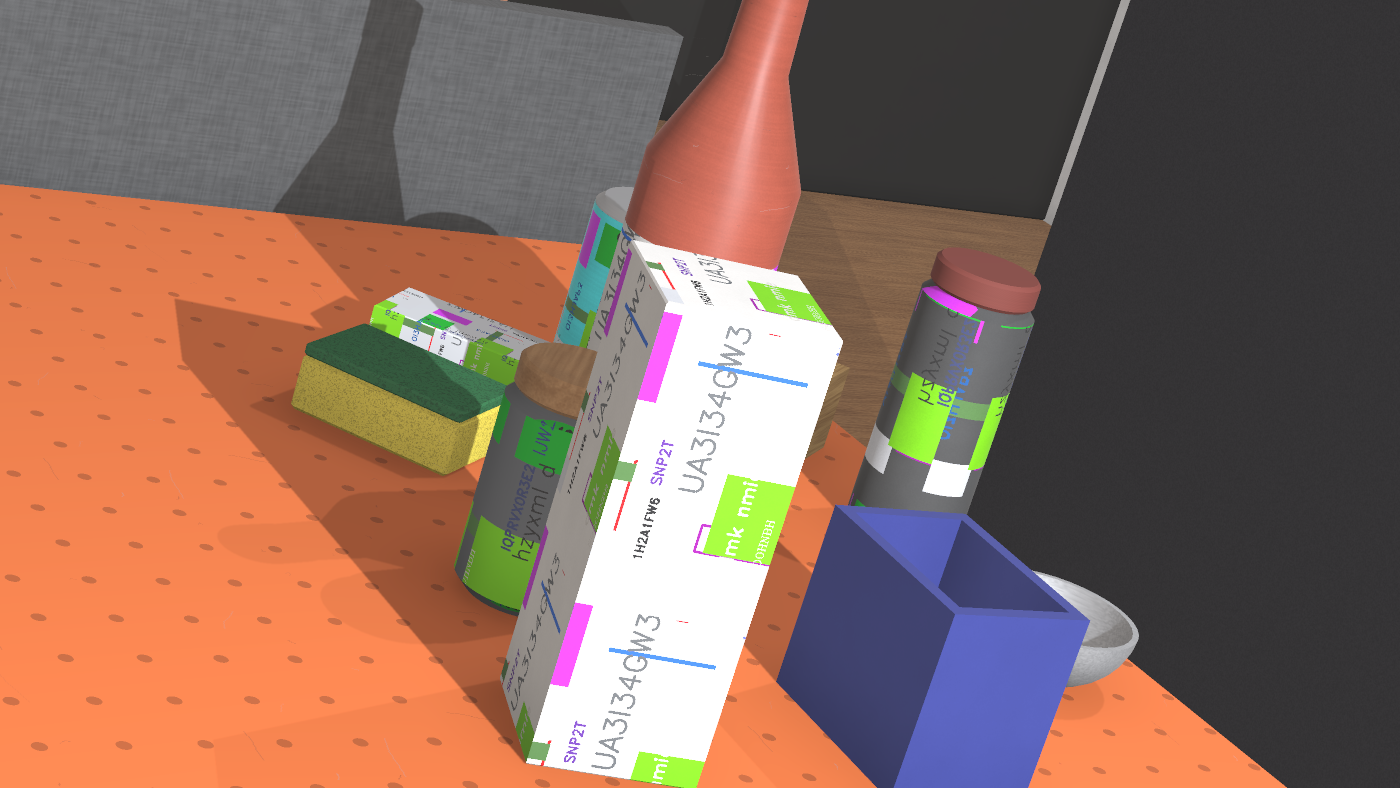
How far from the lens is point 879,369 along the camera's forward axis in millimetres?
3838

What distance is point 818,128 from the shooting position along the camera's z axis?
4.562m

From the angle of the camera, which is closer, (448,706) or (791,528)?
(448,706)

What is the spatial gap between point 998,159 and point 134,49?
128.41 inches

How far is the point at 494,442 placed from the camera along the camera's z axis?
1258 mm

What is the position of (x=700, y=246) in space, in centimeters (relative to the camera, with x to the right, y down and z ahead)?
(0.0, -6.8, 132.1)

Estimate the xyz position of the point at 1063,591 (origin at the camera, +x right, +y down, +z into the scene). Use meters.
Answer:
(0.179, 0.097, 1.416)

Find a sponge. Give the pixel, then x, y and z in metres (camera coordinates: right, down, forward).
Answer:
(399, 397), at (-0.146, 0.002, 1.396)

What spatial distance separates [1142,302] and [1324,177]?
179 mm

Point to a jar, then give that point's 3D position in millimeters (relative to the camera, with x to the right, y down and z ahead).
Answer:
[948,384], at (126, -5, 1451)

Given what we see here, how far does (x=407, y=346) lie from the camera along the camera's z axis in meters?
1.447

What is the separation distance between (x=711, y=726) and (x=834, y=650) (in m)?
0.113

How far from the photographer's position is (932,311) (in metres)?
1.450

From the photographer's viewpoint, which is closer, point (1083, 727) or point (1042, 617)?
point (1042, 617)

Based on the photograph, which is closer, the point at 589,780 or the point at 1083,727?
the point at 589,780

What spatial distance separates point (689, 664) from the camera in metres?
1.139

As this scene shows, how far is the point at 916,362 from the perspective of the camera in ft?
4.785

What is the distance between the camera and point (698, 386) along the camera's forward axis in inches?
43.03

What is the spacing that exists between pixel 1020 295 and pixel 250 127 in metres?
0.504
